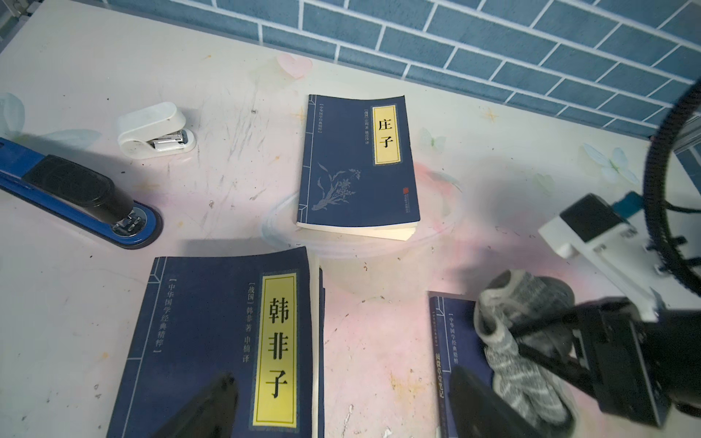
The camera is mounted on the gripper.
<question>By what amount is the spot at (213,69) deeper than the spot at (217,343)?
[A] 29 centimeters [B] 9 centimeters [C] 5 centimeters [D] 16 centimeters</question>
<answer>D</answer>
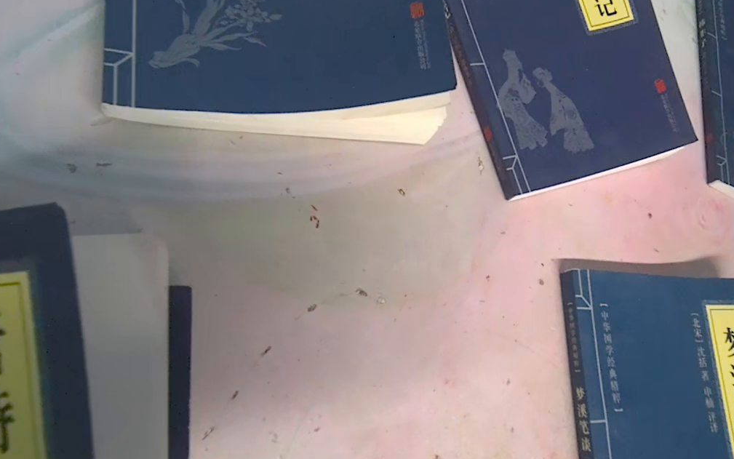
<question>By what amount is the spot at (343,175) deeper than the spot at (174,358)?
[A] 3 centimeters [B] 5 centimeters</question>
<answer>B</answer>
